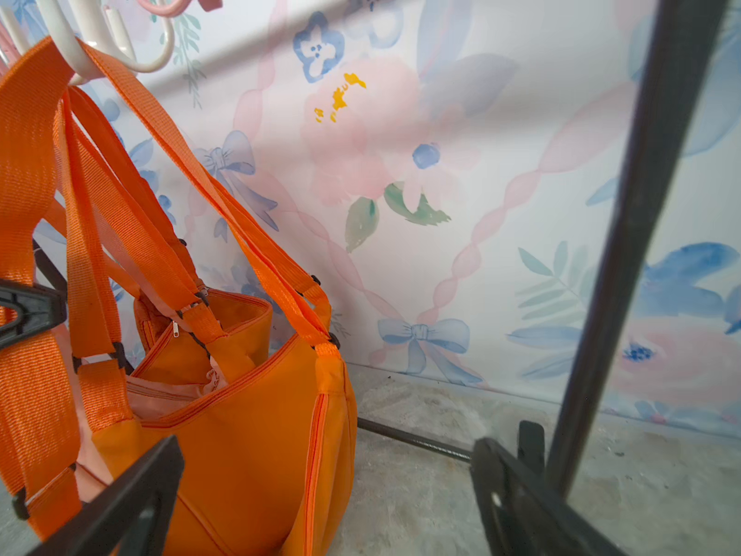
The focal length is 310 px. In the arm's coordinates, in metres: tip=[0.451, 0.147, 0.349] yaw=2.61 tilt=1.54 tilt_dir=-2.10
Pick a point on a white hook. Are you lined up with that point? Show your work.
White hook: at (70, 52)
Where the gripper would land if lowered vertically: below the picture
Gap right in the picture ≈ -0.102 m
Gap up in the picture ≈ 0.126 m
Picture right, in the arm's axes = (cos(yaw), sin(yaw)) = (cos(2.61), sin(2.61)) = (-0.862, 0.507)
Picture up, in the arm's axes = (-sin(yaw), cos(yaw)) = (-0.507, -0.862)
Move = gap right × picture right + gap up × picture up = -0.102 × (-0.862, 0.507) + 0.126 × (-0.507, -0.862) = (0.024, -0.160) m
Target = tip + move = (0.451, 0.147) + (0.024, -0.160) = (0.475, -0.013) m
Length of the move = √(0.024² + (-0.160)²) = 0.162 m
Lined up (within 0.02 m)? 0.162 ≥ 0.02, so no
